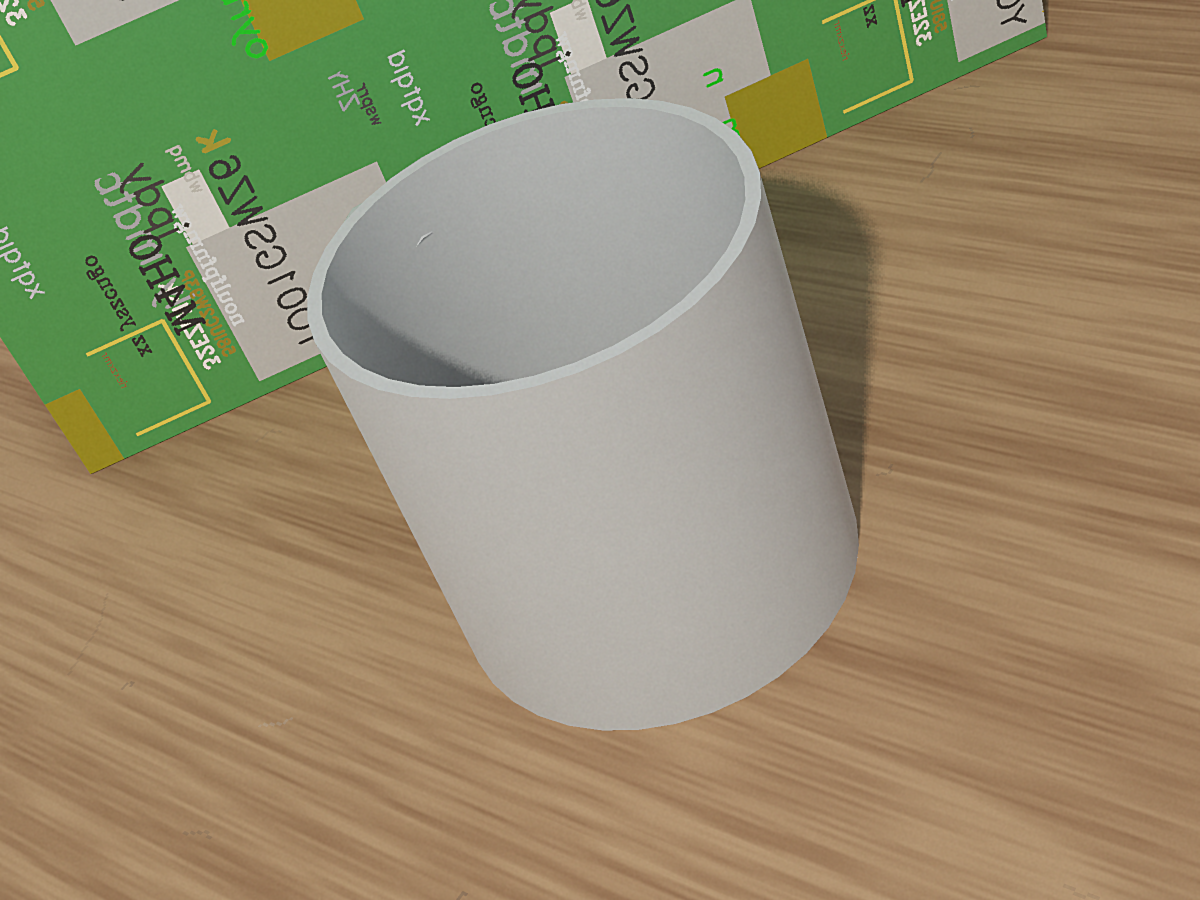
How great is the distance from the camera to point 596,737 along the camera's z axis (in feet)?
1.241

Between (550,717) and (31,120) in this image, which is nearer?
(550,717)

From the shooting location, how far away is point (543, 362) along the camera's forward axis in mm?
419

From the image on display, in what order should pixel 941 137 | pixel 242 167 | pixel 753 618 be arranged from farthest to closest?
pixel 941 137, pixel 242 167, pixel 753 618

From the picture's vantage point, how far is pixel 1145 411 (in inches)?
15.78

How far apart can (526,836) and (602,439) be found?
91 millimetres

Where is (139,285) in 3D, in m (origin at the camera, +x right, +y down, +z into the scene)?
(-0.119, -0.043, 0.469)

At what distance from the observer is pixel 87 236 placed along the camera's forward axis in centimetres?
45.7

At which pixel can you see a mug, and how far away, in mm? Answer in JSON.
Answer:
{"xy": [620, 463], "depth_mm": 328}

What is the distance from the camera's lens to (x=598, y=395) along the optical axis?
317 mm

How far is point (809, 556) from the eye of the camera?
0.369m

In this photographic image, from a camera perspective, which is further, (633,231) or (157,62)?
(157,62)

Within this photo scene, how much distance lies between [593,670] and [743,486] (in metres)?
0.051

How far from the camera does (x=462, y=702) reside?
397 millimetres

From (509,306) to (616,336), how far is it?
0.028m

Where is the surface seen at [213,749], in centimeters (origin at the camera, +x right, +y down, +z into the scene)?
(-8.7, 6.7, 40.8)

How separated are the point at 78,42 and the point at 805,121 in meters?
0.198

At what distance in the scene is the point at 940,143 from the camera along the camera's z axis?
0.496 m
